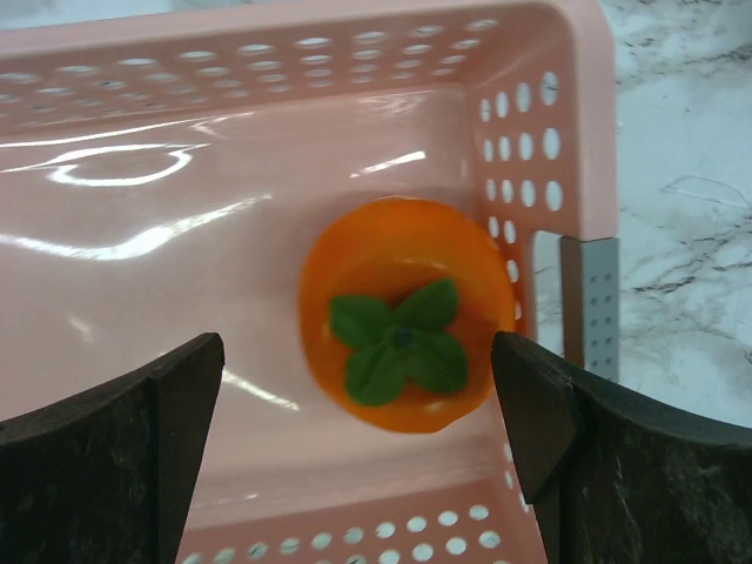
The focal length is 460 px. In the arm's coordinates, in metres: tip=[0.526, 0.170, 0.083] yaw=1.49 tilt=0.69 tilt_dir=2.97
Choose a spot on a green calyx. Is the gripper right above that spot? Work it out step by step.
Green calyx: at (403, 346)
Spot straight below the gripper: (356, 339)
Error right in the image ≈ 0.015 m
Error up in the image ≈ -0.002 m
Image right, in the arm's axes = (cos(yaw), sin(yaw)) = (cos(1.49), sin(1.49)) = (0.081, 0.997)
Image up, in the arm's axes = (-sin(yaw), cos(yaw)) = (-0.997, 0.081)
Move = error right * image right + error up * image up = 0.015 * (0.081, 0.997) + (-0.002) * (-0.997, 0.081) = (0.003, 0.015) m
Target = tip + move = (0.526, 0.170) + (0.003, 0.015) = (0.529, 0.185) m
Length of the move = sqrt(0.003^2 + 0.015^2) = 0.015 m
Lined up (within 0.02 m)? 0.015 < 0.02, so yes
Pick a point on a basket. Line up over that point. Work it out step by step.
Basket: at (181, 149)
Spot straight below the gripper: (356, 339)
Error right in the image ≈ -0.067 m
Error up in the image ≈ 0.065 m
Image right, in the arm's axes = (cos(yaw), sin(yaw)) = (cos(1.49), sin(1.49)) = (0.081, 0.997)
Image up, in the arm's axes = (-sin(yaw), cos(yaw)) = (-0.997, 0.081)
Move = error right * image right + error up * image up = -0.067 * (0.081, 0.997) + 0.065 * (-0.997, 0.081) = (-0.070, -0.062) m
Target = tip + move = (0.526, 0.170) + (-0.070, -0.062) = (0.456, 0.108) m
Length of the move = sqrt((-0.070)^2 + (-0.062)^2) = 0.094 m
Lined up to begin with (within 0.02 m)? 0.094 >= 0.02, so no
